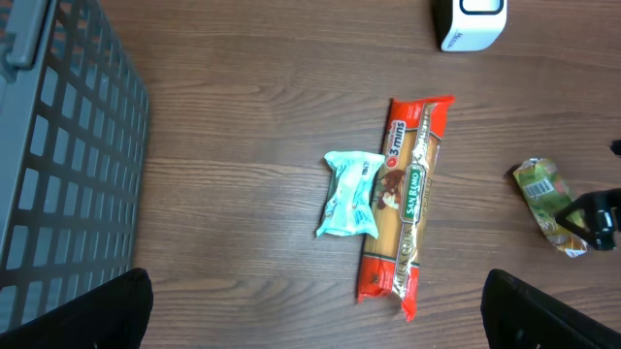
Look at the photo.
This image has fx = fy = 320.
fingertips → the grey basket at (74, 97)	269 mm
